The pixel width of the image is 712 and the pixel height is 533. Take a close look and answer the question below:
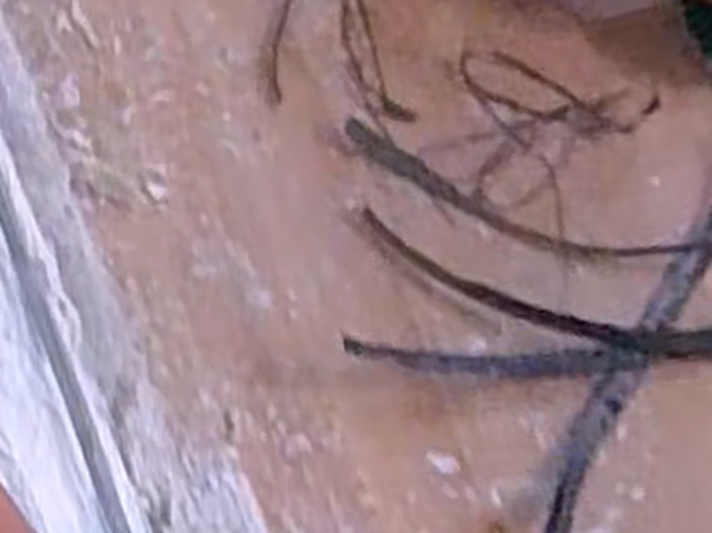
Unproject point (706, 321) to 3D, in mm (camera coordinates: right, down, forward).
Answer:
(174, 29, 662)

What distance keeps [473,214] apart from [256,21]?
0.156 metres

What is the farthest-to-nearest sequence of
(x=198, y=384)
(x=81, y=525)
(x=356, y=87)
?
(x=356, y=87), (x=198, y=384), (x=81, y=525)

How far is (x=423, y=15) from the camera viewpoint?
0.711 meters

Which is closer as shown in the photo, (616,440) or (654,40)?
(616,440)

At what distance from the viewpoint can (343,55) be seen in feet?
2.288

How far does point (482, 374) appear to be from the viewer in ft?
2.110

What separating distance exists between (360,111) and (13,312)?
0.222 m

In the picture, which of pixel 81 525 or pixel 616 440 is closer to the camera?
pixel 81 525

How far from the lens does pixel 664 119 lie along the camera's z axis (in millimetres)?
700

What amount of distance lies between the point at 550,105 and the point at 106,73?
0.237 metres

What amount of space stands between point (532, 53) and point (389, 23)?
7.8 cm

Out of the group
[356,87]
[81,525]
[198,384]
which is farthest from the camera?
[356,87]

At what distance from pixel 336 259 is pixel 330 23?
0.134 meters

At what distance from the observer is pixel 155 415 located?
0.615m

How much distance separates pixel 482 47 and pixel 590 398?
200mm

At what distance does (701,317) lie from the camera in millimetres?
663

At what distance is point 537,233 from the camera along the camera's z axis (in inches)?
26.73

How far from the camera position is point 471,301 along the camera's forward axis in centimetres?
66.0

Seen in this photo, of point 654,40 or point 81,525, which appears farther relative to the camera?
point 654,40

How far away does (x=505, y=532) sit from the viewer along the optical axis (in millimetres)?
617

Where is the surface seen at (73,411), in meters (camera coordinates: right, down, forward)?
(-0.127, 0.065, 0.557)

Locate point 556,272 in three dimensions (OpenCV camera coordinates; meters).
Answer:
(0.102, 0.004, 0.669)
